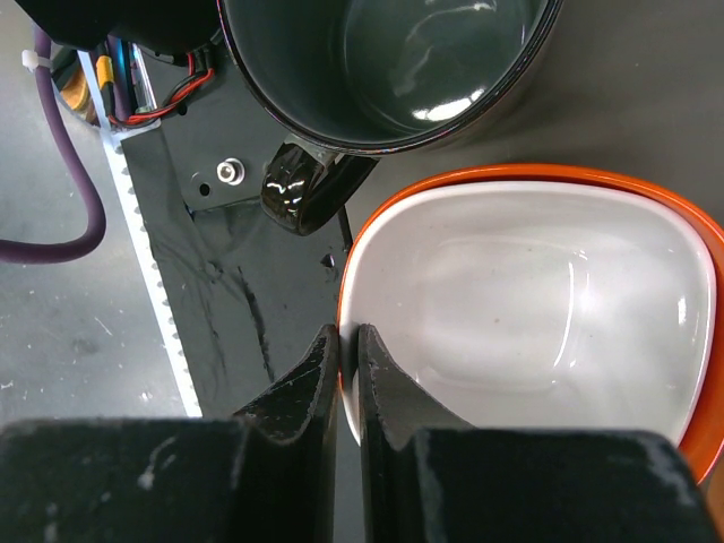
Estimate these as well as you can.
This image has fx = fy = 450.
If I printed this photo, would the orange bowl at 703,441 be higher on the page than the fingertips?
No.

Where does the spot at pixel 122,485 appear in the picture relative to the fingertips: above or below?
Below.

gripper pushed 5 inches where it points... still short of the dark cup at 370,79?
No.

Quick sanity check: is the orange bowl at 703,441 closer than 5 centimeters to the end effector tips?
No.

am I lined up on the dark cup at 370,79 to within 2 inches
Yes.

